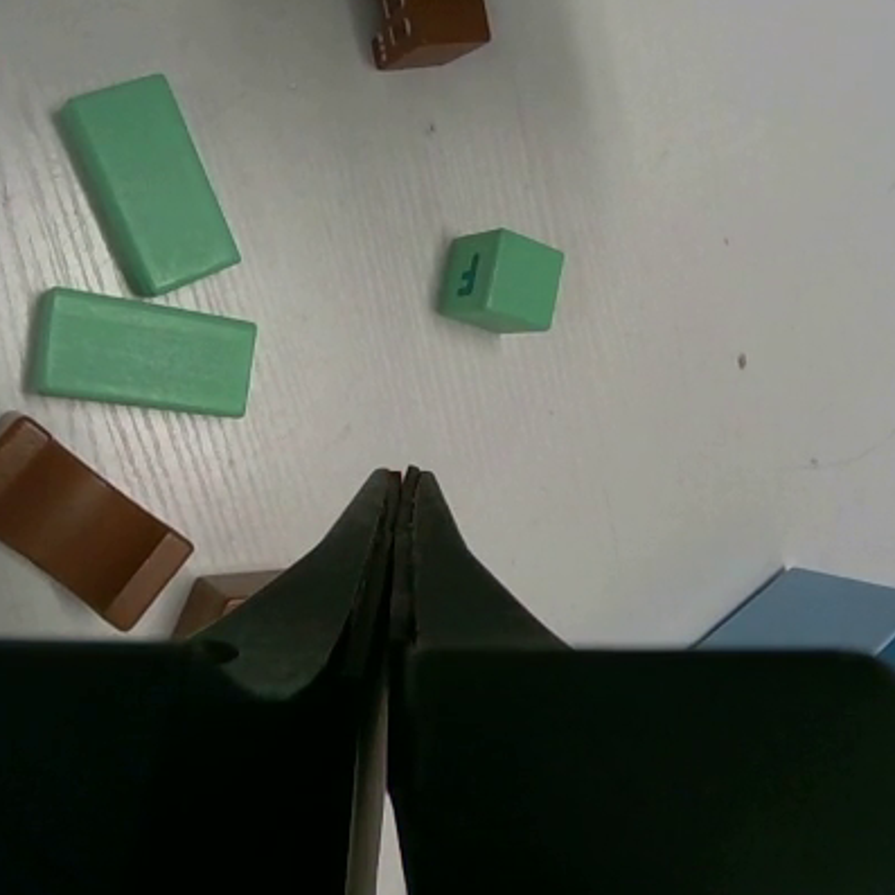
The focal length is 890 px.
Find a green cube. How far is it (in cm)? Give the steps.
Pixel: (501, 276)
Edge pixels: (448, 270), (558, 292)
Apparent span = √((558 − 448)² + (292 − 270)²) = 112 px
Physical span ≈ 4.0 cm
Distance from the camera = focal length × physical span / apparent span = 890 × 4.0 / 112 = 31.8 cm
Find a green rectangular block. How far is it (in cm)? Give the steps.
Pixel: (127, 136)
Edge pixels: (108, 89), (188, 283)
Apparent span = √((188 − 108)² + (283 − 89)²) = 210 px
Physical span ≈ 5.8 cm
Distance from the camera = focal length × physical span / apparent span = 890 × 5.8 / 210 = 24.6 cm
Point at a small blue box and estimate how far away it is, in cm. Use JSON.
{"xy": [808, 609], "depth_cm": 38.9}
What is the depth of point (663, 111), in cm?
37.8
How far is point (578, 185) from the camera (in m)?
0.354
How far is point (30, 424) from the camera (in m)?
0.226
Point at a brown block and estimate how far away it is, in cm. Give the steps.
Pixel: (21, 490)
Edge pixels: (34, 562), (99, 479)
Apparent span = √((99 − 34)² + (562 − 479)²) = 105 px
Physical span ≈ 2.8 cm
Distance from the camera = focal length × physical span / apparent span = 890 × 2.8 / 105 = 23.7 cm
